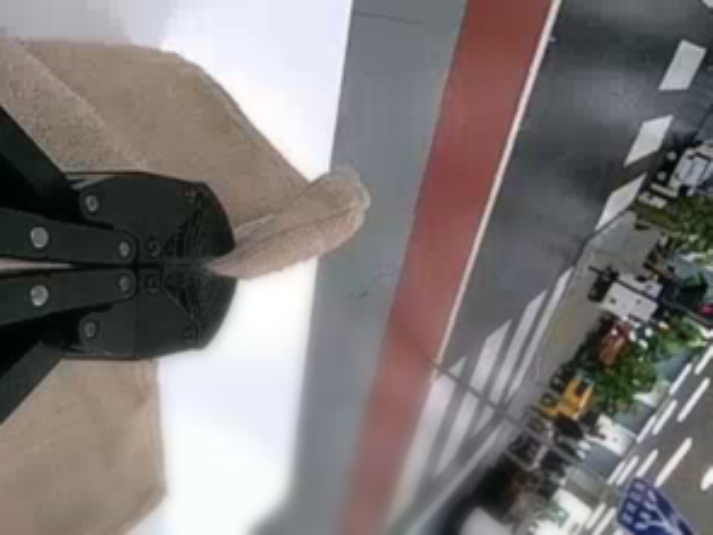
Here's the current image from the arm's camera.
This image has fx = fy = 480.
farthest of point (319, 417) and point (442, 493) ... point (442, 493)
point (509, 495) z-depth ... 28.2 feet
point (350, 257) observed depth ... 7.4 feet
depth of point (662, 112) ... 19.8 feet
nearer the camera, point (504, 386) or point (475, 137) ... point (475, 137)
